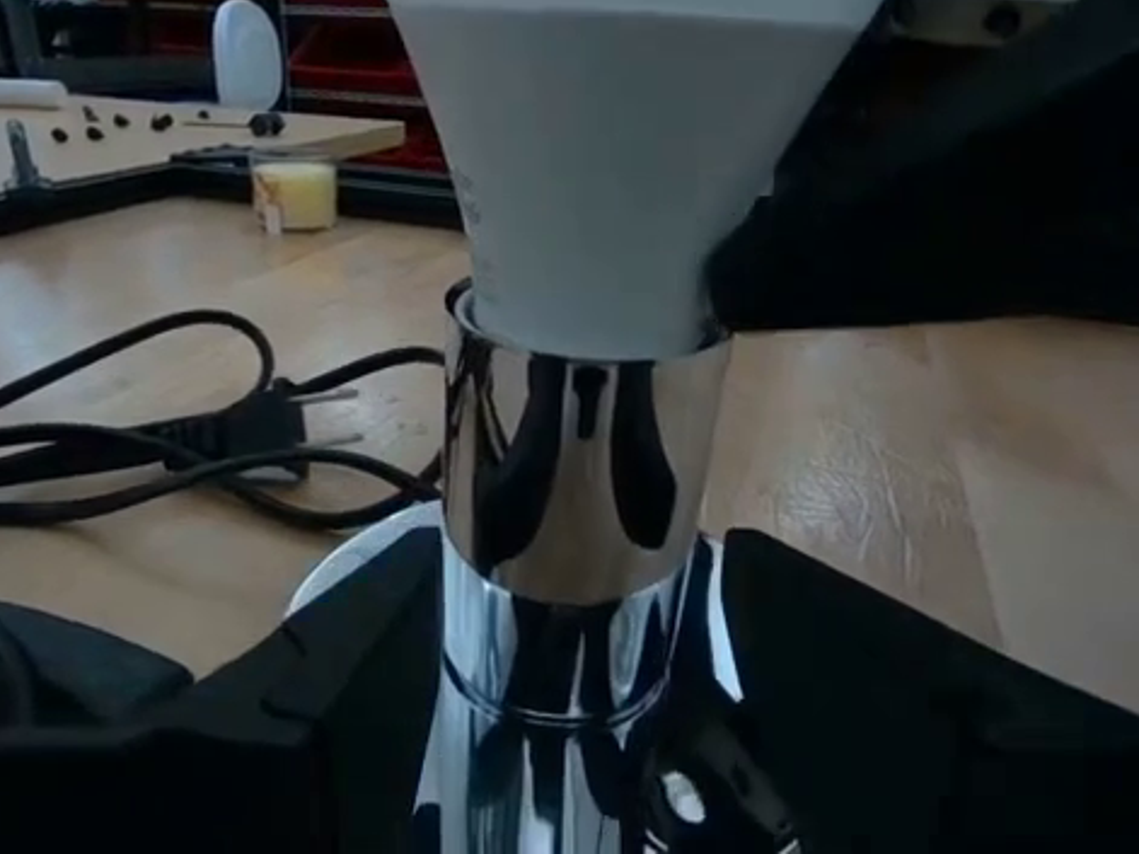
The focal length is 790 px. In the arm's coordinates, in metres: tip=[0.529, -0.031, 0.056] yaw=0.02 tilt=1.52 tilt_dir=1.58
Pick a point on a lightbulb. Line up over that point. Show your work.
Lightbulb: pixel (625, 93)
Going straight down, the gripper lands at: (543, 830)
Offset right in the image ≈ -0.004 m
Offset up in the image ≈ -0.010 m (as if seen from straight overhead; perspective puts the point's pixel above the landing spot)
Image right, in the arm's axes = (cos(yaw), sin(yaw)) = (cos(0.02), sin(0.02)) = (1.000, 0.020)
Image up, in the arm's axes = (-sin(yaw), cos(yaw)) = (-0.020, 1.000)
Move = offset right × image right + offset up × image up = -0.004 × (1.000, 0.020) + (-0.010) × (-0.020, 1.000) = (-0.004, -0.010) m
Goal = tip + move = (0.529, -0.031) + (-0.004, -0.010) = (0.525, -0.041) m
Distance to move = √((-0.004)² + (-0.010)²) = 0.011 m
Lined up already (within 0.02 m)? 0.011 < 0.02, so yes
